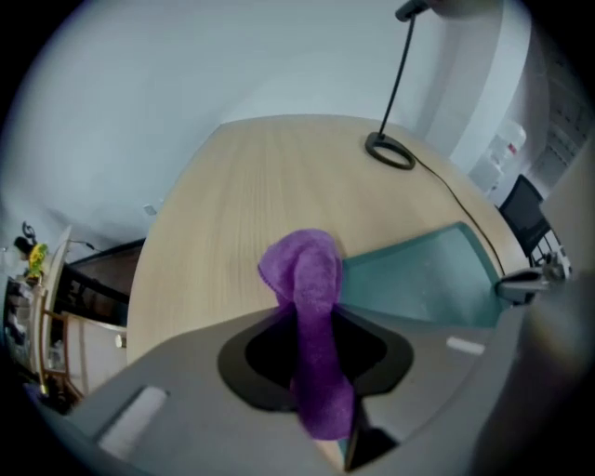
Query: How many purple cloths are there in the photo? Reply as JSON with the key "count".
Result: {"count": 1}
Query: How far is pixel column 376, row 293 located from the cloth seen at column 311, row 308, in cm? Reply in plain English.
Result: Best guess: 8.2 cm.
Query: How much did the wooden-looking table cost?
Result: The photo doesn't show what the table cost, so I can't tell.
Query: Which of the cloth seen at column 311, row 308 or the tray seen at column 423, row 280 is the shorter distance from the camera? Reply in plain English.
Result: The cloth is closest.
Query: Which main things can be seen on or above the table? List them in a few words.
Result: Purple cloth, teal tray, black stand with cord, gripper
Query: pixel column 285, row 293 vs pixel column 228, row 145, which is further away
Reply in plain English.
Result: Farther: pixel column 228, row 145
